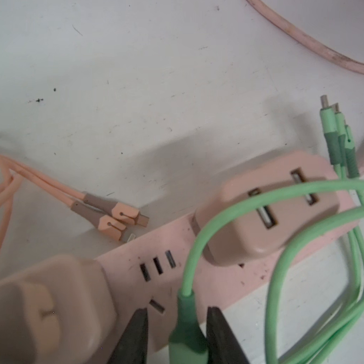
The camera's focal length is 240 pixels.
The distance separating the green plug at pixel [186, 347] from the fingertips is 1 cm.
